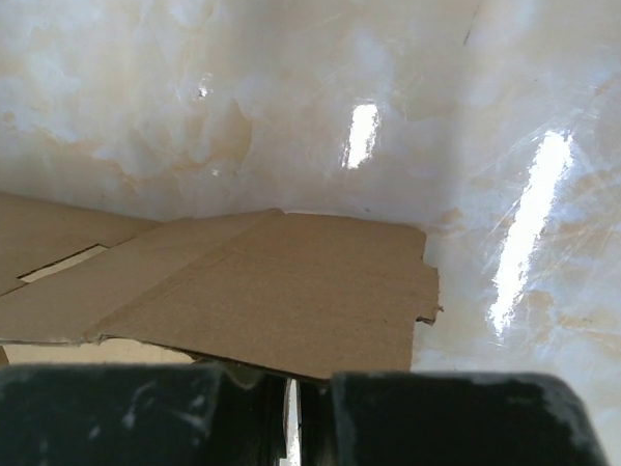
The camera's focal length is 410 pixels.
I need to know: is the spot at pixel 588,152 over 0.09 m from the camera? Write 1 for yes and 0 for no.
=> 1
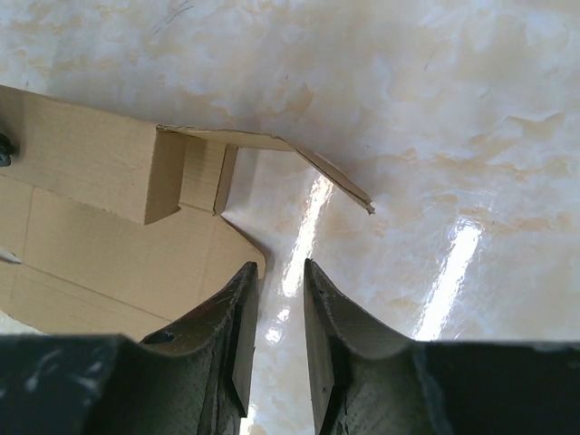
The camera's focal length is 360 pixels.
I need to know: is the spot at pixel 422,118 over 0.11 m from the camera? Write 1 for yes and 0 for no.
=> 1
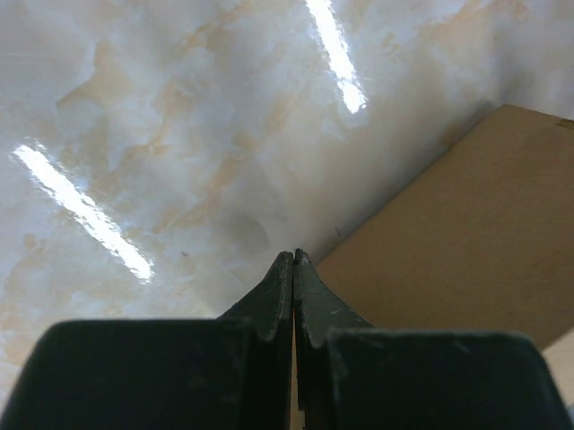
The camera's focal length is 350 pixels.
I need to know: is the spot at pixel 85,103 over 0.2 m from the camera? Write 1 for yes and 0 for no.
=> 0
